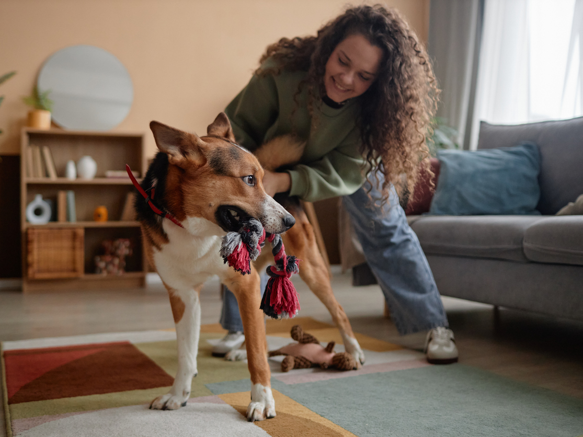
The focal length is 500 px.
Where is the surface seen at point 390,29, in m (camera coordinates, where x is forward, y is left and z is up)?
(1.63, -0.33, 0.62)

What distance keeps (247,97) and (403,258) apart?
88cm

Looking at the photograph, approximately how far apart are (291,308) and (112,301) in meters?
2.29

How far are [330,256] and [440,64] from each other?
6.87 ft

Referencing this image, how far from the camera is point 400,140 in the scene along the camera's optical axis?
68.2 inches

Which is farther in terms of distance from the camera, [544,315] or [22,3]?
[22,3]

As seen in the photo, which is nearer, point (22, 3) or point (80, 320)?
point (80, 320)

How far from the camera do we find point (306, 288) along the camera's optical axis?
3.68 m

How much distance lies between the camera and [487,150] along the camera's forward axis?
2.84m

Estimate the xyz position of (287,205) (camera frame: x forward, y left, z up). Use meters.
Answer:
(1.67, 0.01, 0.04)

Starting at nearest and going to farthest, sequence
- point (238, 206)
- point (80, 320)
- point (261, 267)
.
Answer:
1. point (238, 206)
2. point (261, 267)
3. point (80, 320)

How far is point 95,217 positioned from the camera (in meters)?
3.96

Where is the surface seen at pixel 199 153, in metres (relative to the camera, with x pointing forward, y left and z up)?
(1.21, 0.22, 0.16)

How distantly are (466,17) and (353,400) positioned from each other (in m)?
4.04

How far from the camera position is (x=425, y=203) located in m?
2.83

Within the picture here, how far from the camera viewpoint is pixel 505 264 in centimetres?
204

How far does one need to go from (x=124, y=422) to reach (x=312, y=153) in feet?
3.46

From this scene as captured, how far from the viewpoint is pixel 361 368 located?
68.5 inches

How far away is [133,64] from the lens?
417 cm

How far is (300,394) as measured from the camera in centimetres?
146

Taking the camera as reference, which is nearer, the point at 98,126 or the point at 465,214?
the point at 465,214

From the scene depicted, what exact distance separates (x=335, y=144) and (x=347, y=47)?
1.13 feet

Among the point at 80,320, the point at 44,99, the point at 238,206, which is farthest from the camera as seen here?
the point at 44,99
